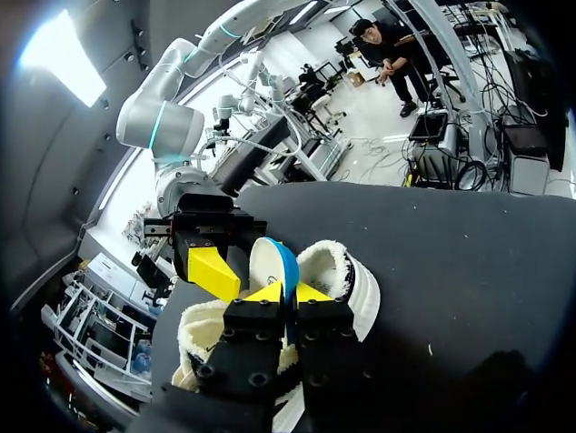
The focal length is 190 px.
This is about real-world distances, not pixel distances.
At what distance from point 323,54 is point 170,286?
6.762 m

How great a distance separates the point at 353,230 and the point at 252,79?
4.360 ft

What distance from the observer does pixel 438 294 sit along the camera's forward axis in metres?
0.095

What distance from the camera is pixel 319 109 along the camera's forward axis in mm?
2552

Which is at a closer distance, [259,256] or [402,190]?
[259,256]

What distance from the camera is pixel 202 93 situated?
3.768m

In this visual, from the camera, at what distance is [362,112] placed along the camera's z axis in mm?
2224

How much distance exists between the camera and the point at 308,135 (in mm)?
1786

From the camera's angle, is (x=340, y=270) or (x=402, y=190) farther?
(x=402, y=190)

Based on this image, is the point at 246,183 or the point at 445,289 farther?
the point at 246,183

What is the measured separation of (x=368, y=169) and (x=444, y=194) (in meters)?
1.483

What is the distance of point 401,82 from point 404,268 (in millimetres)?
2021

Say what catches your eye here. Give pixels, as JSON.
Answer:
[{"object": "blue-edged insole", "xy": [269, 258]}]

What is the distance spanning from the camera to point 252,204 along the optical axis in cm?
47.0

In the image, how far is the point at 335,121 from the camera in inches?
103.25

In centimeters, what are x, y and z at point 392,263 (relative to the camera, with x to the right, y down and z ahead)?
(8.6, 3.9, 14.0)

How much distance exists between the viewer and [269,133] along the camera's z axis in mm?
1209

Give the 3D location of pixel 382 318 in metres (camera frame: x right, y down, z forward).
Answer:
(0.070, 0.077, 0.116)
